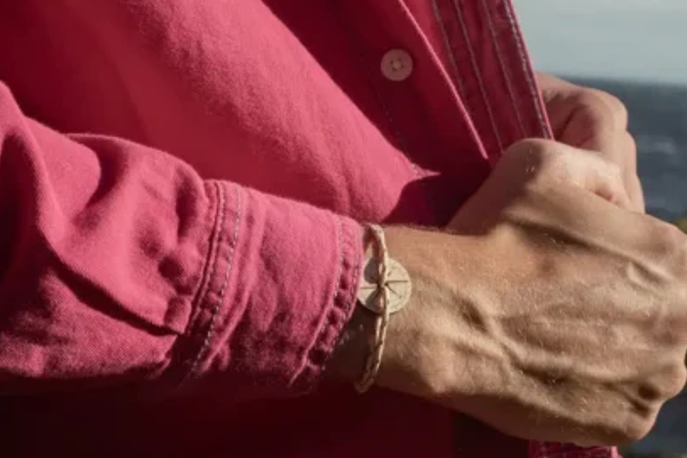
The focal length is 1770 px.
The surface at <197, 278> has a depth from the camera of sixty-seven centimetres.
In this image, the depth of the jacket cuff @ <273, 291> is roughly sixty-eight centimetres.
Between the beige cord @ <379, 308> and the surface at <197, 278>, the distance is eight centimetres.
